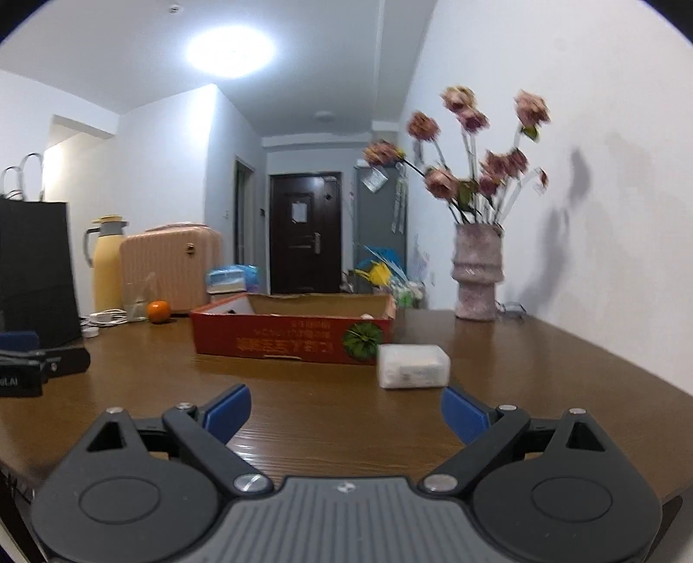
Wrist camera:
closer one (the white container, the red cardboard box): The white container.
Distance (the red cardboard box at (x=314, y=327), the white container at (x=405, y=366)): 14.9cm.
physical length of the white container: 8.6cm.
